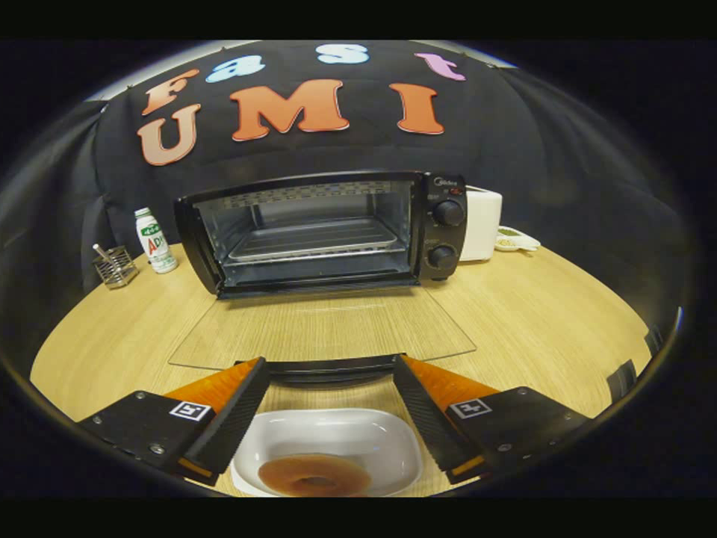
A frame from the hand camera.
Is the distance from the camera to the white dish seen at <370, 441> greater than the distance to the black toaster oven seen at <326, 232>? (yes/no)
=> No.
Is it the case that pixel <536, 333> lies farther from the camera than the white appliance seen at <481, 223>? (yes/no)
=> No.
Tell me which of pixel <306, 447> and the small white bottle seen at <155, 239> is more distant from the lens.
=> The small white bottle seen at <155, 239>.
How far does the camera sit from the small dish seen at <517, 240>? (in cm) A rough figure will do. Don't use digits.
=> Forty-eight centimetres.
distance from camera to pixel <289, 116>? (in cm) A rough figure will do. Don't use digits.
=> Sixty-one centimetres.
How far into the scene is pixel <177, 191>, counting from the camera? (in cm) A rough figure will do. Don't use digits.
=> Seventy centimetres.
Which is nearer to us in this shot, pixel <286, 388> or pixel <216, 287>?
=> Pixel <286, 388>.
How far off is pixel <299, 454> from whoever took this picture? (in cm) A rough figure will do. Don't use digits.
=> Thirteen centimetres.
